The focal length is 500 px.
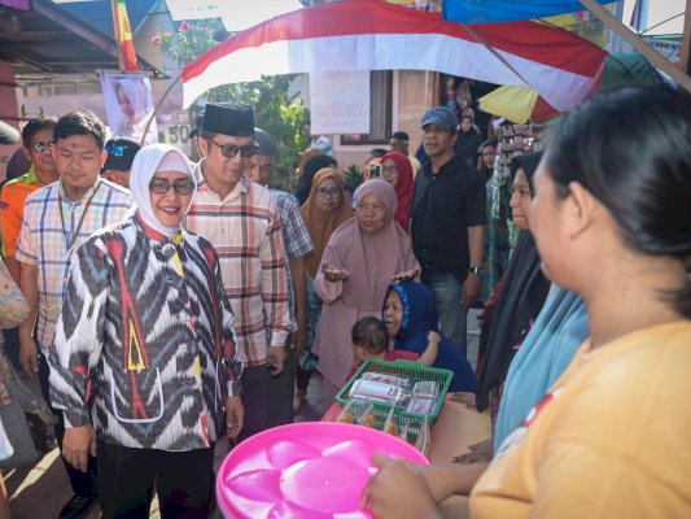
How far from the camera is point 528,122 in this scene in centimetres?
712

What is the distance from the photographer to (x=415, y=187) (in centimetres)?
485

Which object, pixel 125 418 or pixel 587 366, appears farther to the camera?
pixel 125 418

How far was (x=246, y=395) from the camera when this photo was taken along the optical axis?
297 cm

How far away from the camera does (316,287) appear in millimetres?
3835

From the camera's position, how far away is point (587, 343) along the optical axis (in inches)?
35.1

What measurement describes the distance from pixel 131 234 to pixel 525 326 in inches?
64.4

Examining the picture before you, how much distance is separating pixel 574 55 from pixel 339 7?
2.16 meters

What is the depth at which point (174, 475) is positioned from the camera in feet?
6.91

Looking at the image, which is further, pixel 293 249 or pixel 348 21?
pixel 348 21

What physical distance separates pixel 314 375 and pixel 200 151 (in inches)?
115

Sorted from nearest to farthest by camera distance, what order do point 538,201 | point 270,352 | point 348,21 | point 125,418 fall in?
point 538,201
point 125,418
point 270,352
point 348,21

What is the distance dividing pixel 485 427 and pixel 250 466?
1.27 meters

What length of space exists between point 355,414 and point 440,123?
3039 mm

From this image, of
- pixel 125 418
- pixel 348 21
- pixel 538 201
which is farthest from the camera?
pixel 348 21

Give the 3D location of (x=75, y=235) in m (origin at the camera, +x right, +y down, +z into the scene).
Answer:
(-1.45, -0.13, 2.71)

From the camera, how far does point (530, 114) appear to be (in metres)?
6.67

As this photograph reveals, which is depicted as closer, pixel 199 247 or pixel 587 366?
pixel 587 366

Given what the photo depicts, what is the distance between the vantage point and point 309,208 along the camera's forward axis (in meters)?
4.72

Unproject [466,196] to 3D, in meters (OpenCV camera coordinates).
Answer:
(1.00, -0.52, 4.17)

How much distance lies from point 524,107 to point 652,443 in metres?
6.58

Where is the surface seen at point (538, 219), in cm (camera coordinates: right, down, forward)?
(34, -7, 88)

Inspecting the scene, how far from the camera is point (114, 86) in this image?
25.8ft
